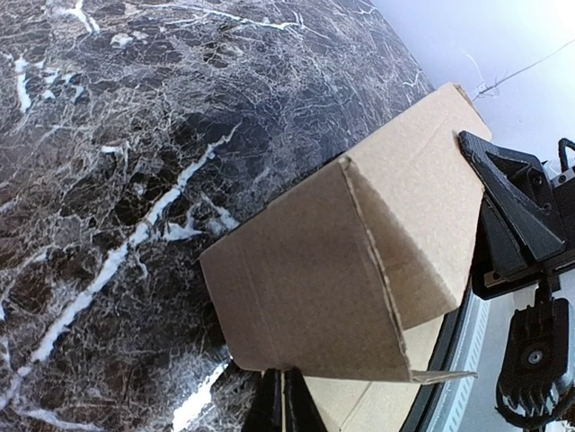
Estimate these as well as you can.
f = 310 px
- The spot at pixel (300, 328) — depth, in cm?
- 9.6 cm.
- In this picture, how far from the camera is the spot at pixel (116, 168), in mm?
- 136 mm.
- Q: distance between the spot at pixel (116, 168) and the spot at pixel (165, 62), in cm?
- 8.4 cm.
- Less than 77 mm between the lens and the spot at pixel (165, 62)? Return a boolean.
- False
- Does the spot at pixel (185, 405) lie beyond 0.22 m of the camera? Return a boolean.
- False
